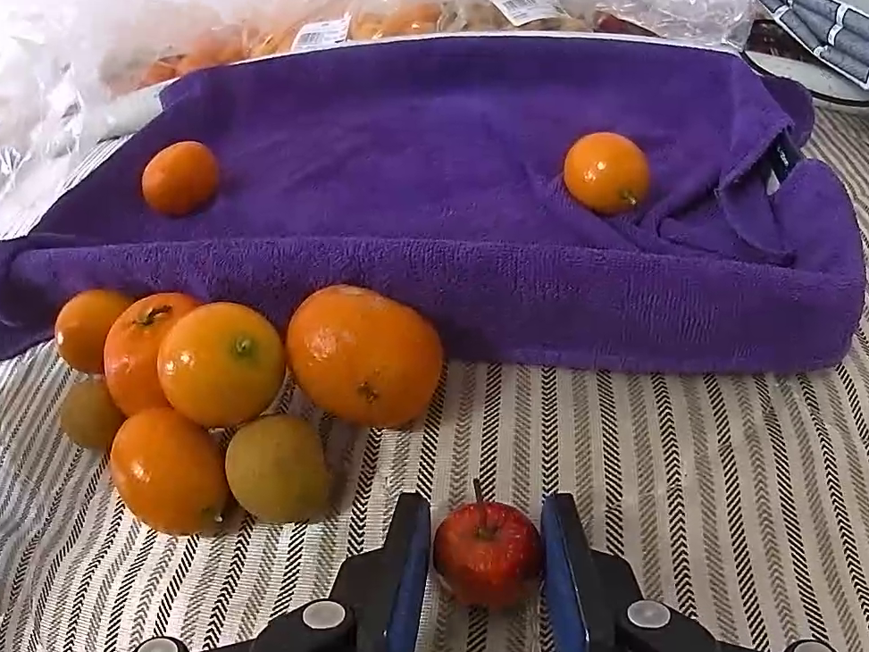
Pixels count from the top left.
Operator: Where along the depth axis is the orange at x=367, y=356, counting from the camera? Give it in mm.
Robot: 131mm
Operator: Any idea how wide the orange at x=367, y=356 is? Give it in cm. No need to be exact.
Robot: 4cm
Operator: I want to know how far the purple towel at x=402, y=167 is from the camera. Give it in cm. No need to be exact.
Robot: 24cm
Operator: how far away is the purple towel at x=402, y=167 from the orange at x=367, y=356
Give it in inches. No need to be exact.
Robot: 6in
